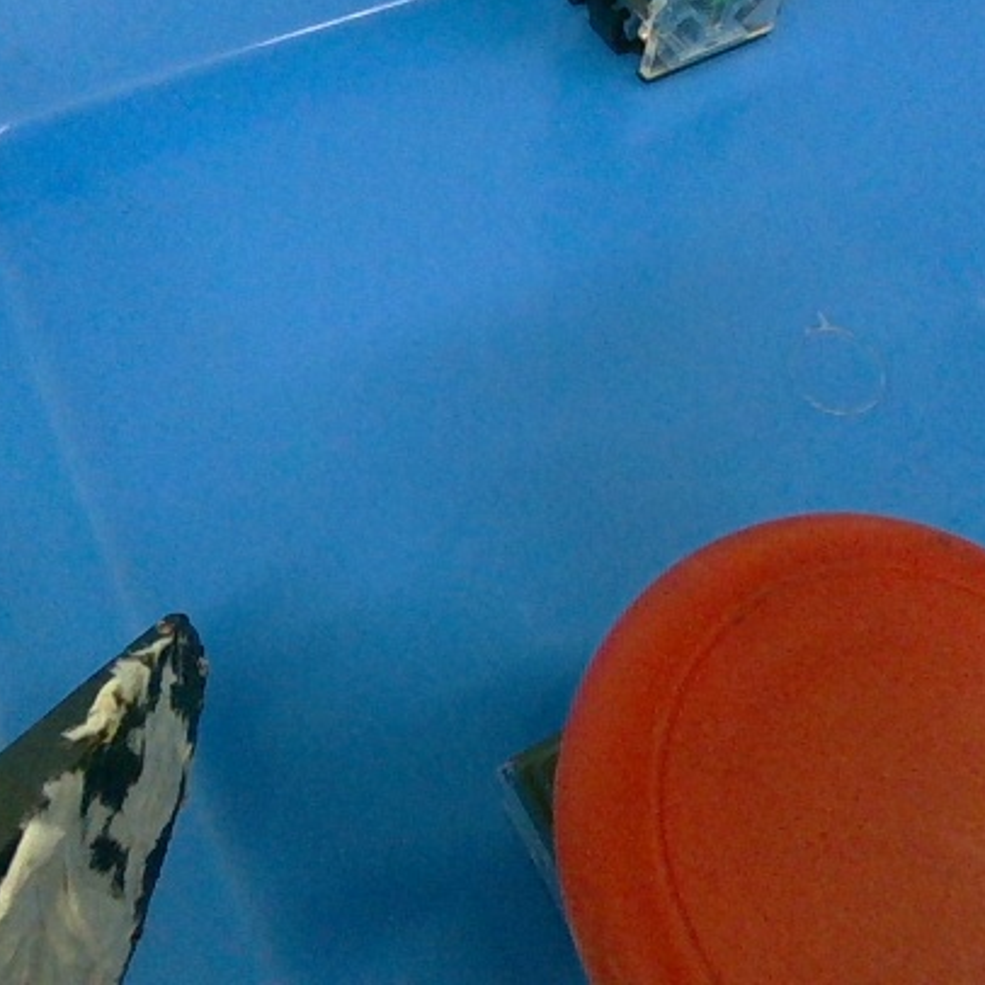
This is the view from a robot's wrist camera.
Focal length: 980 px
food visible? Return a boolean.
False
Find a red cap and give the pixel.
(894,765)
